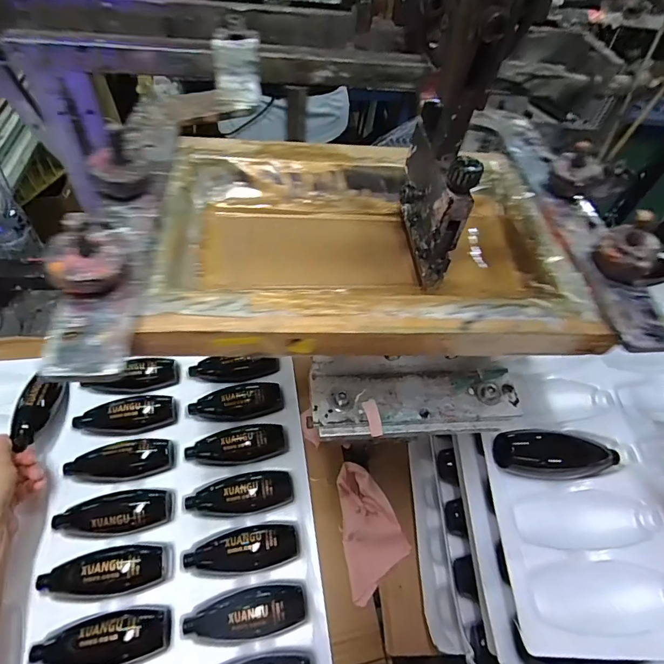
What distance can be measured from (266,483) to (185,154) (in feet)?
0.989

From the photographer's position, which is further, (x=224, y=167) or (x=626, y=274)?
(x=224, y=167)

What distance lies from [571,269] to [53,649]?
1.565 feet

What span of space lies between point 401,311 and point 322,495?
31.0 centimetres

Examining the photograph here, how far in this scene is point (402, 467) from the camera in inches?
17.98

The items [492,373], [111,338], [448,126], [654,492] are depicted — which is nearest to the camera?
[111,338]

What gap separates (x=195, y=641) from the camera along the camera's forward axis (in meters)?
0.368

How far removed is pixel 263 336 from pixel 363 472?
293 millimetres

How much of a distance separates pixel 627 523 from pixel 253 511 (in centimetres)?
32.3

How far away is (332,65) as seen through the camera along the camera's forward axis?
1.083ft

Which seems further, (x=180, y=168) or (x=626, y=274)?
(x=180, y=168)

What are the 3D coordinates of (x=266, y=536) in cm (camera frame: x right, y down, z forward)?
(-6.0, 18.8, 39.8)

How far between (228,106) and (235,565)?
1.361 ft

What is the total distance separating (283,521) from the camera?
424 mm

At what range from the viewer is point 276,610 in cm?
36.9

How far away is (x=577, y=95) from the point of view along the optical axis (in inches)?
14.68

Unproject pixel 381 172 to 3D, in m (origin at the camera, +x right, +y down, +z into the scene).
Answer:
(0.034, -0.109, 0.295)

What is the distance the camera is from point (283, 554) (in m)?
0.444

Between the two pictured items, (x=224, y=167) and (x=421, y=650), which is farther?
(x=421, y=650)

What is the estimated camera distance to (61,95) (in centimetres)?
36.7

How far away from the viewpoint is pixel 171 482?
43.7cm

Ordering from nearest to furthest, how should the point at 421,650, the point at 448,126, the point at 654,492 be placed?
1. the point at 448,126
2. the point at 654,492
3. the point at 421,650

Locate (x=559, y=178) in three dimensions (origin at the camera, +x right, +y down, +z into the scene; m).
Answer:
(0.142, -0.096, 0.270)
